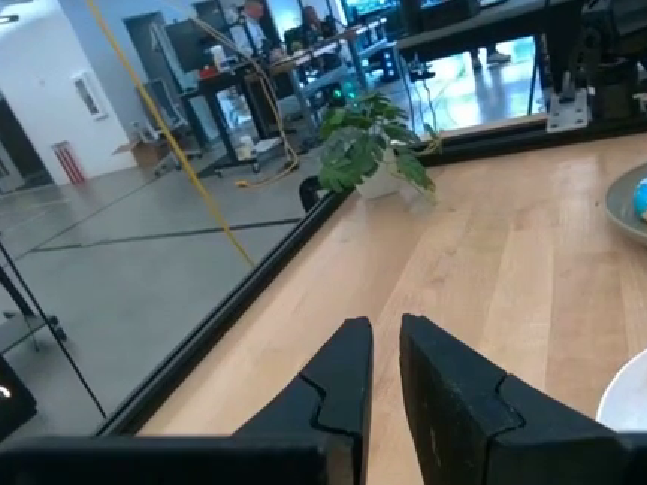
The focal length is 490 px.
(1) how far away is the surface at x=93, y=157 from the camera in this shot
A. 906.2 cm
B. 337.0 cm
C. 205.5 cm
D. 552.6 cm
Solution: D
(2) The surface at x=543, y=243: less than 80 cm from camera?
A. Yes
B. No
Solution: A
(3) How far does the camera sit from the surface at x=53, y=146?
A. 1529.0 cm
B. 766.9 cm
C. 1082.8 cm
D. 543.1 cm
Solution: D
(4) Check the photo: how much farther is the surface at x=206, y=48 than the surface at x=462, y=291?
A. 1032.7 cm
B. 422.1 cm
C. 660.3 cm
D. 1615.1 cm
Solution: B
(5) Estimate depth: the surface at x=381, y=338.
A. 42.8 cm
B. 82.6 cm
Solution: A
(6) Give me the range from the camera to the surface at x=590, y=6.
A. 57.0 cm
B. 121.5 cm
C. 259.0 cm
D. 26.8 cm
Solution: A
